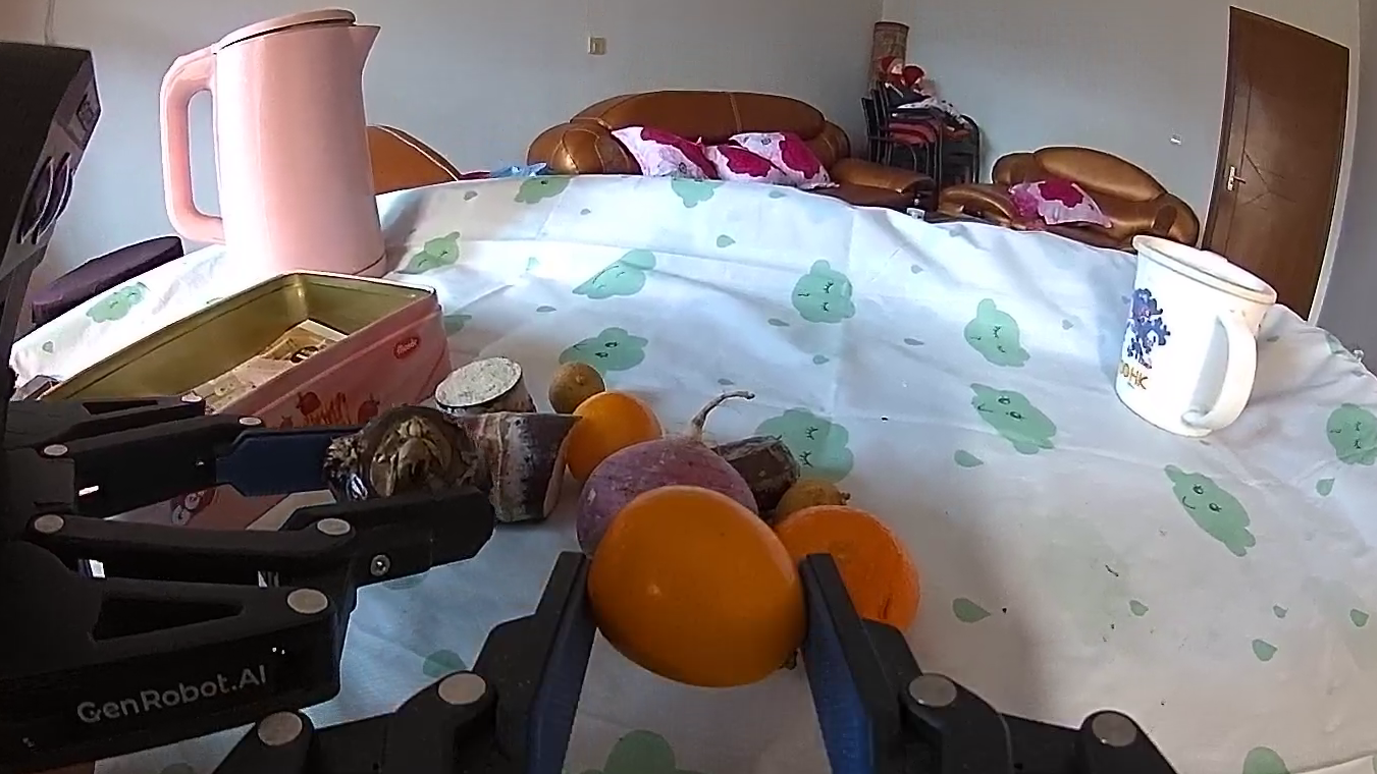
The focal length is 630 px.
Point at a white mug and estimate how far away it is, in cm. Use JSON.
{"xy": [1184, 375], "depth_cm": 26.7}
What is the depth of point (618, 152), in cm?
250.0
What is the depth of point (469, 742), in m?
0.07
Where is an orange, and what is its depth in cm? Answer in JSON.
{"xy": [692, 587], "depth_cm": 10.0}
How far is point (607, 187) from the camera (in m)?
0.49
